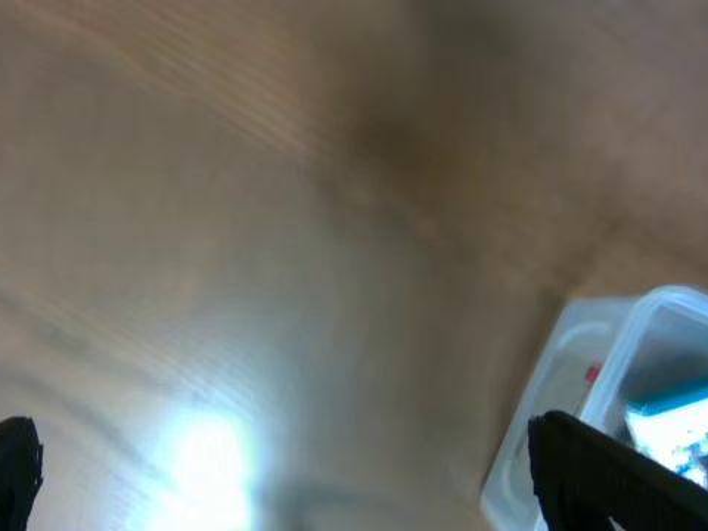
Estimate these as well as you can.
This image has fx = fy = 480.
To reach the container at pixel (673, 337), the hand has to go right.
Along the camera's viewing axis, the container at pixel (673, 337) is 0.339 meters out.
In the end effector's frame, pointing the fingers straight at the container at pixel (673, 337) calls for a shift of 0.266 meters to the right and 0.122 meters down.
